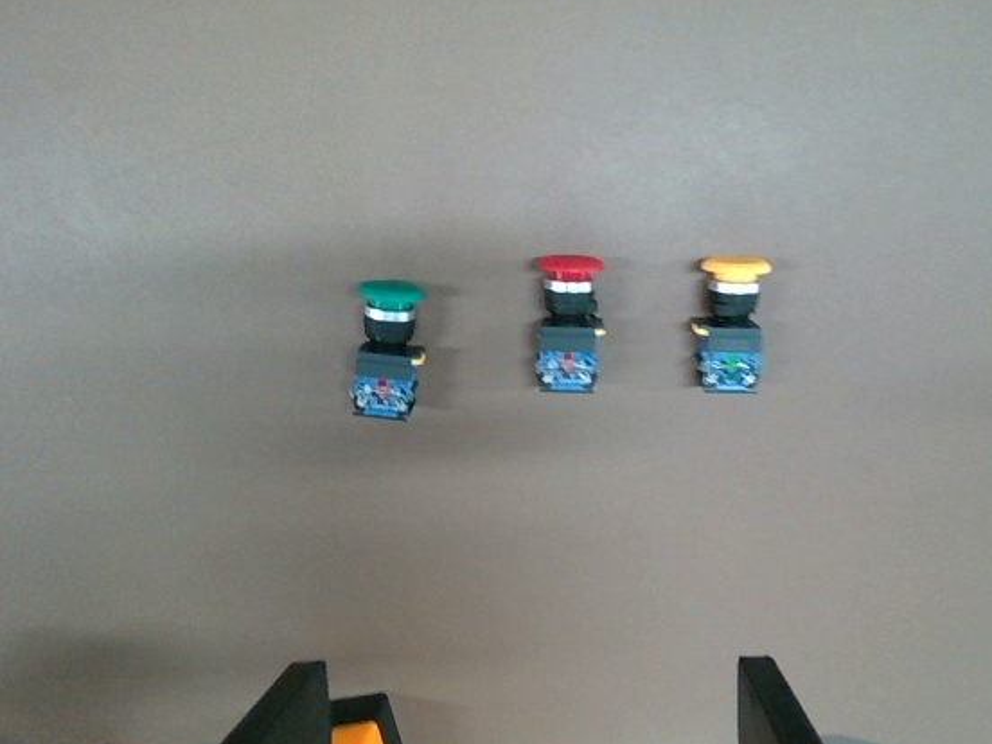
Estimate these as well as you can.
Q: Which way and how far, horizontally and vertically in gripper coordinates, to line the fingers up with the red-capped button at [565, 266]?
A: Right: 0.5 centimeters and up: 11.7 centimeters.
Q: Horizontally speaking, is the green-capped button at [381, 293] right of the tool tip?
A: No.
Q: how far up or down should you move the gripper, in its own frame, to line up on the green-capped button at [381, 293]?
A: Up: 10.2 centimeters.
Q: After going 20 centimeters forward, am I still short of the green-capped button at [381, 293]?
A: Yes.
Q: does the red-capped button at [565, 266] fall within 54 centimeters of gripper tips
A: Yes.
